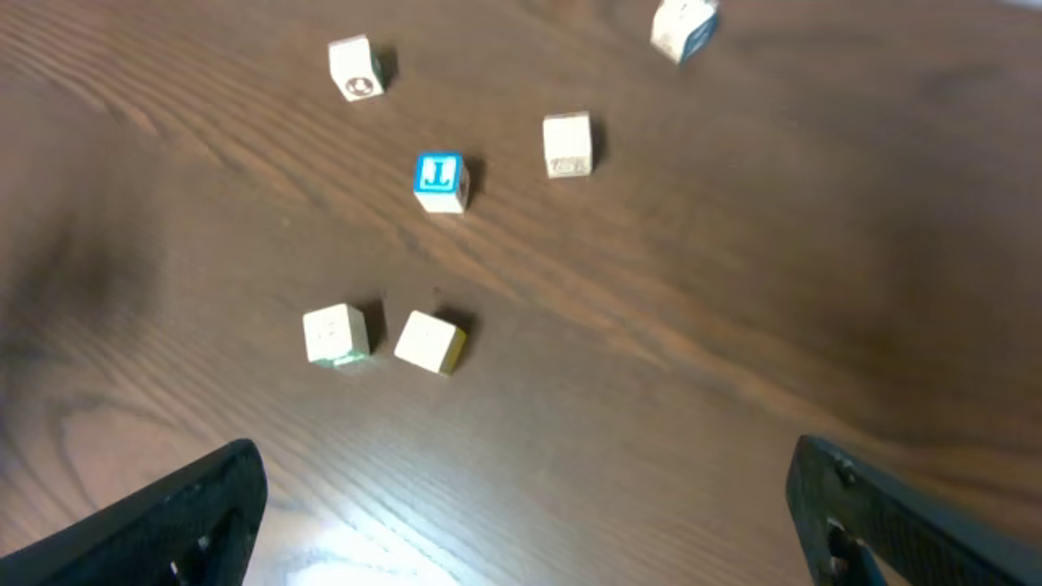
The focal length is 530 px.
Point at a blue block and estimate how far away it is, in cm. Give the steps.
Position in the image: (440, 165)
Edge pixels: (415, 174), (463, 174)
Span in the image = 463 − 415 = 48 px
Physical span ≈ 3.2 cm
Depth = focal length × physical span / span in the image = 530 × 3.2 / 48 = 35.3 cm
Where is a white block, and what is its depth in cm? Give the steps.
Position in the image: (565, 129)
Edge pixels: (565, 115), (570, 177)
Span in the image = √((570 − 565)² + (177 − 115)²) = 62 px
Physical span ≈ 4.1 cm
Depth = focal length × physical span / span in the image = 530 × 4.1 / 62 = 35.0 cm
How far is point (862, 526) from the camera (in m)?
0.074
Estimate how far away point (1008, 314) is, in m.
0.312
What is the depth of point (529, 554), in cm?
31.0
